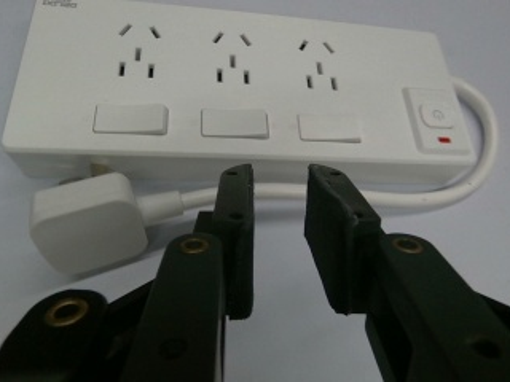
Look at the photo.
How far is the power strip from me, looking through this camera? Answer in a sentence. It's about 154 millimeters away.
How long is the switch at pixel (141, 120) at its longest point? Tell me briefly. close to 29 millimeters
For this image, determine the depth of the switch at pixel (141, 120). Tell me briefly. Roughly 146 millimeters.
